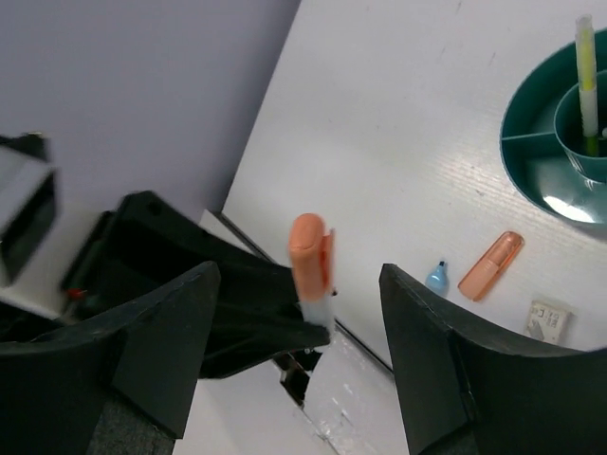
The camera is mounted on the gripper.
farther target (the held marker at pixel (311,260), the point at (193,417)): the point at (193,417)
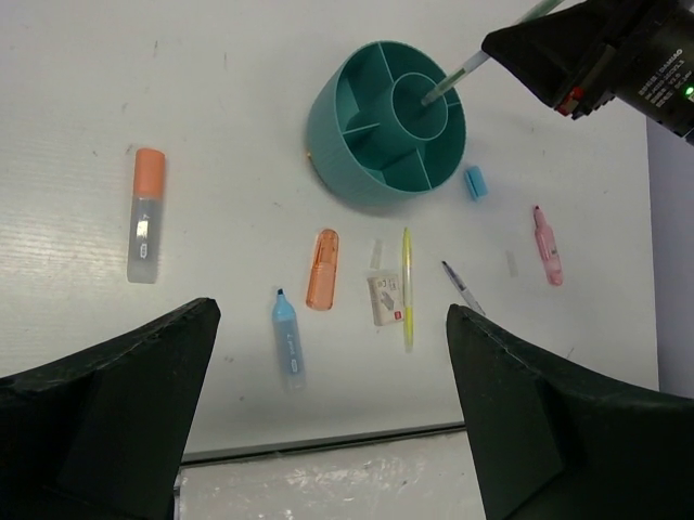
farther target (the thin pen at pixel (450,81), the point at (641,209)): the point at (641,209)
